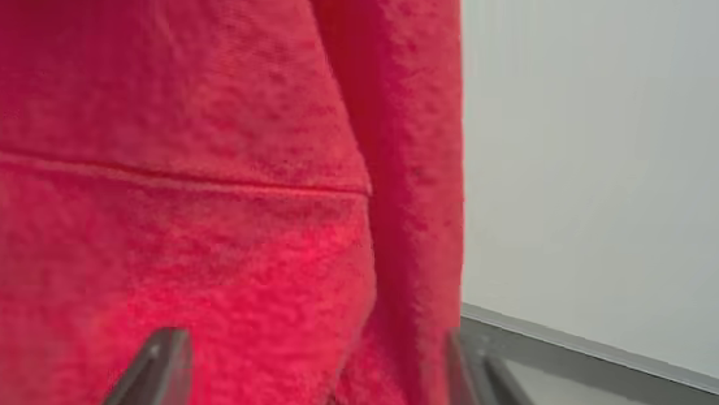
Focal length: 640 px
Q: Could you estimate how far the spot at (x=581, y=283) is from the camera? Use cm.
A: About 68.5cm.
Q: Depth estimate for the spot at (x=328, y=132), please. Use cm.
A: I'd estimate 13.3cm.
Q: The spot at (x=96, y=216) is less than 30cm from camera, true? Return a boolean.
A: true
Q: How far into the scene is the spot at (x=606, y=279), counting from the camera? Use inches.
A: About 26.5in.
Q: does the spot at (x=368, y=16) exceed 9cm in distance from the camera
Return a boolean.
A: true
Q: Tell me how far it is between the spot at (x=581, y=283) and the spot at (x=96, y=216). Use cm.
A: It comes to 63.6cm.
